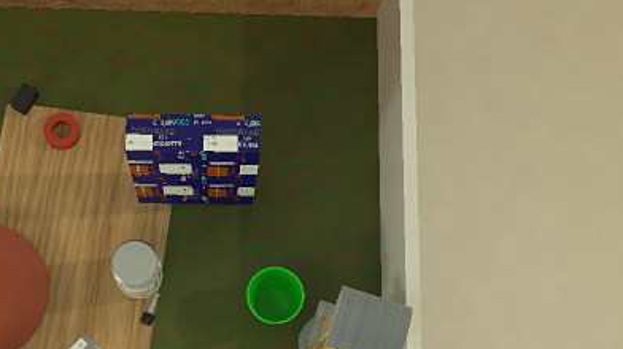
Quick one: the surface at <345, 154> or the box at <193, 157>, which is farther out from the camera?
the surface at <345, 154>

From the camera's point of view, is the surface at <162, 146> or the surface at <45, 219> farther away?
the surface at <45, 219>

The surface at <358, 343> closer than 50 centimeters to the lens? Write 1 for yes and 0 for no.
0

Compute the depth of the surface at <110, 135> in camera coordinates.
167 centimeters

